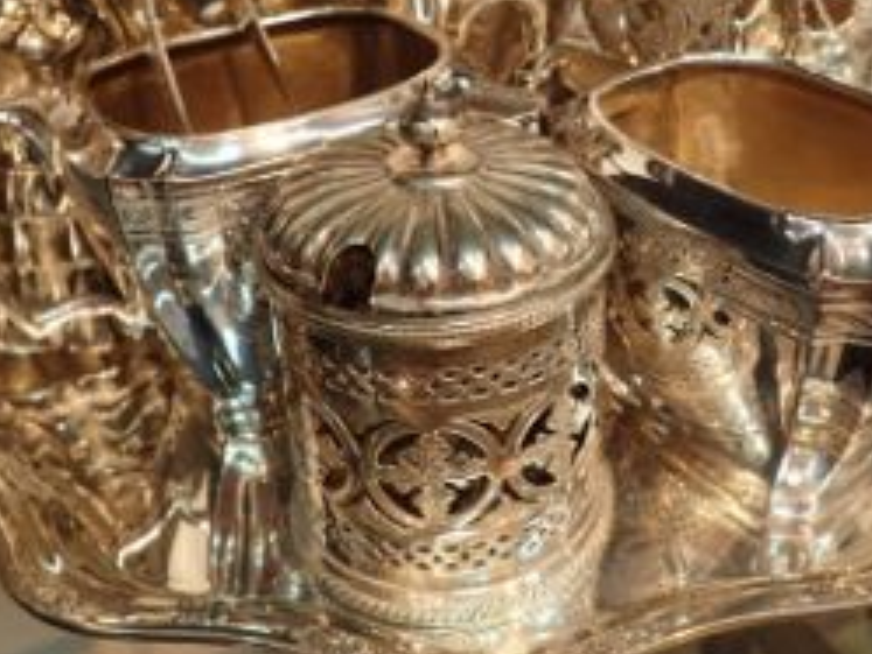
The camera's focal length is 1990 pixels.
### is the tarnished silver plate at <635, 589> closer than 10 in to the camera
No.

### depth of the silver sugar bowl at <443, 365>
43.3 cm.

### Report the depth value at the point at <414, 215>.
43.0 cm.

